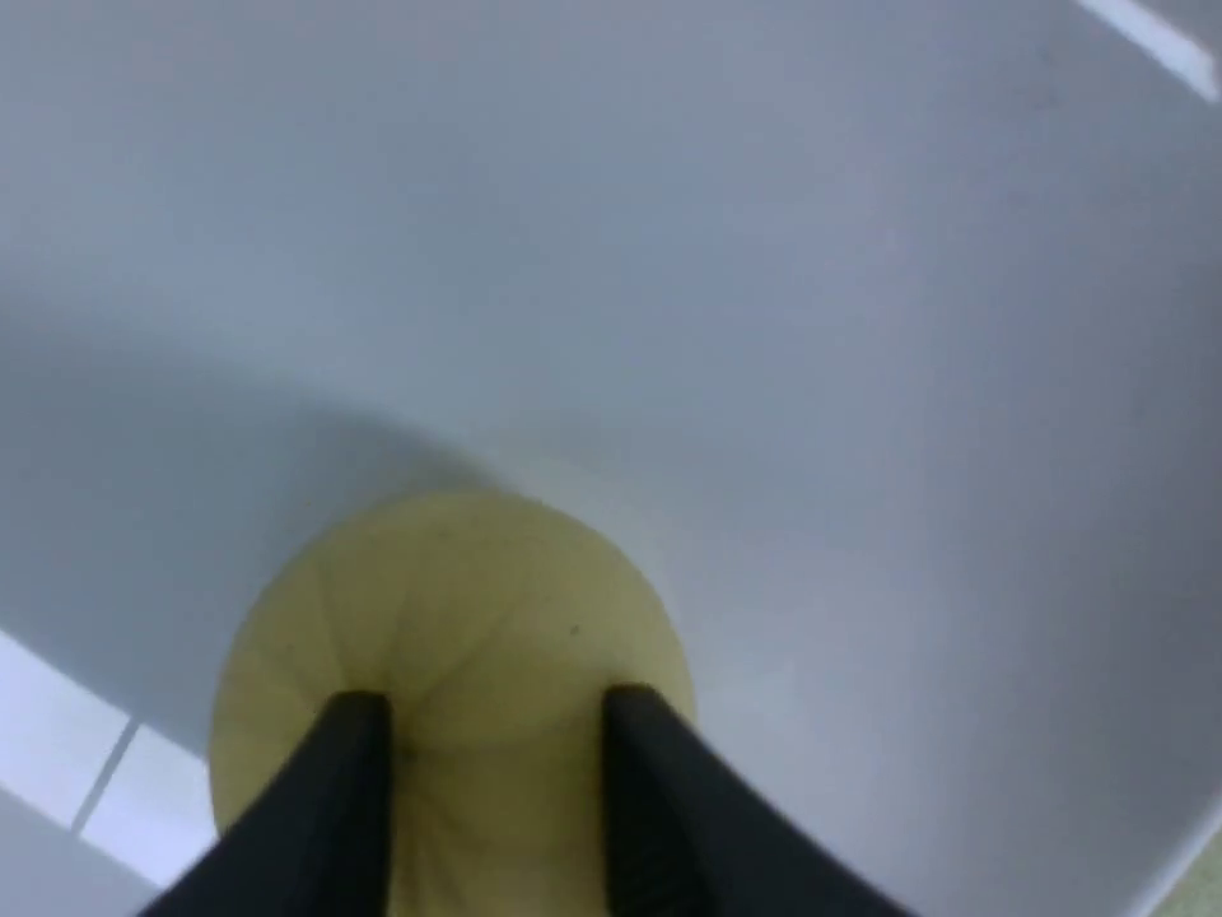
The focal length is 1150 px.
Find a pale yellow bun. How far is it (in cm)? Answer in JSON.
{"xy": [465, 606], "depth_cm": 11.4}
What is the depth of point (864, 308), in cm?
13.5
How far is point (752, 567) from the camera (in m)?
0.143
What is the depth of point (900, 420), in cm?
13.6
